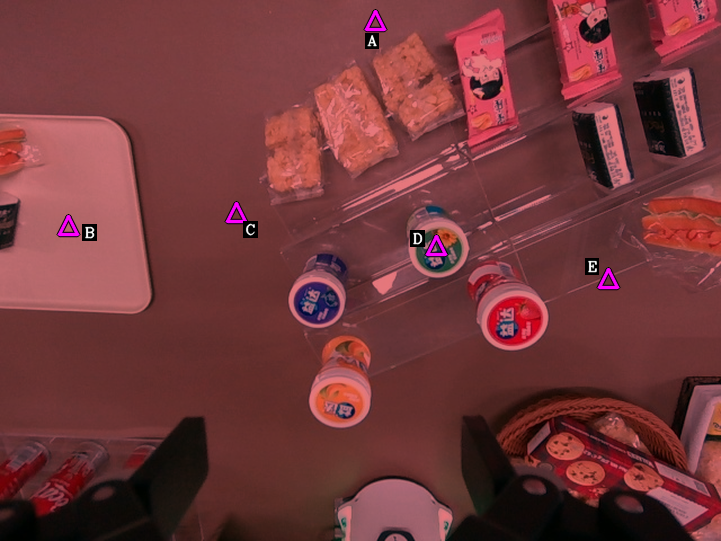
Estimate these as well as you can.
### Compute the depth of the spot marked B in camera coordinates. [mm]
587

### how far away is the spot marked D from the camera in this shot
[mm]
405

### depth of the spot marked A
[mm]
491

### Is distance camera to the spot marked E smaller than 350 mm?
No.

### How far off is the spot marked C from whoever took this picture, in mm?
572

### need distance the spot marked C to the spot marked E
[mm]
506

